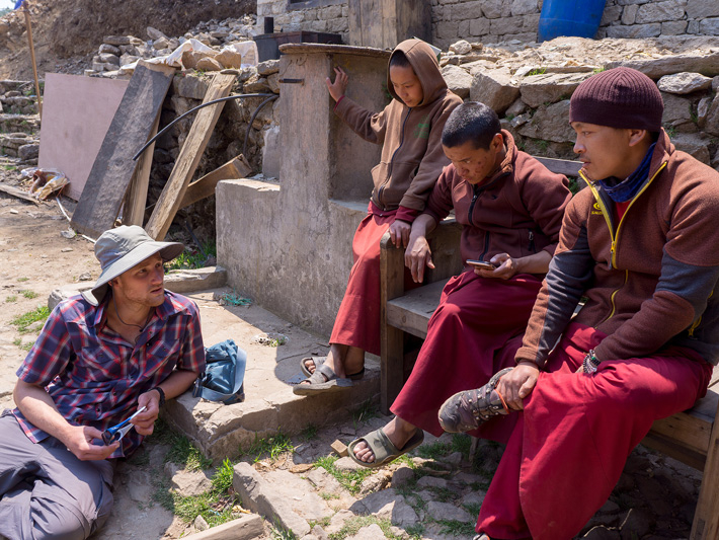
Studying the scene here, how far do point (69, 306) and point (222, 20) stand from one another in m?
13.9

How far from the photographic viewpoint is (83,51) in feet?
54.7

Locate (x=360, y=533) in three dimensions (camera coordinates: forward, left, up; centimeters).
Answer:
(239, 0, -104)

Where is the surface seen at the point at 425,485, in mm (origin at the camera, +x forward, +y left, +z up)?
(2662, -293, -954)

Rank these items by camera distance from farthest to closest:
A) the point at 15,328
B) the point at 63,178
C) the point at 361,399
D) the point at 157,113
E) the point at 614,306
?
the point at 63,178 → the point at 157,113 → the point at 15,328 → the point at 361,399 → the point at 614,306

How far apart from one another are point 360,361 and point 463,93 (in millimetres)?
1945

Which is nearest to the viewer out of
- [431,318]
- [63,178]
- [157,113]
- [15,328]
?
[431,318]

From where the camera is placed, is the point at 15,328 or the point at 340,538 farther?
the point at 15,328

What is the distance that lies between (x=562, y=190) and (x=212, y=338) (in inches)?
98.9

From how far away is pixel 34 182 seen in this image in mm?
9203

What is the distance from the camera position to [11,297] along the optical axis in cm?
525

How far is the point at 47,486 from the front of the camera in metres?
2.43

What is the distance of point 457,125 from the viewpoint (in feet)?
8.48

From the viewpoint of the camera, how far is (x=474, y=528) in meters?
2.38

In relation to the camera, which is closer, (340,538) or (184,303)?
(340,538)

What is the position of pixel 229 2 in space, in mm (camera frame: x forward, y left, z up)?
(14875, 3215, 6604)

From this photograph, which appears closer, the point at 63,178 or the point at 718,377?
the point at 718,377

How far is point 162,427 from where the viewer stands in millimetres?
3215

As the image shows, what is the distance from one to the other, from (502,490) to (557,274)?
81 cm

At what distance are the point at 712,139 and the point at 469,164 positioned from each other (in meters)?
1.34

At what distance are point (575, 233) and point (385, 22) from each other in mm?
6654

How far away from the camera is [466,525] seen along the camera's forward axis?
239cm

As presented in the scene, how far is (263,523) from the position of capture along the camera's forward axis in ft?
8.13
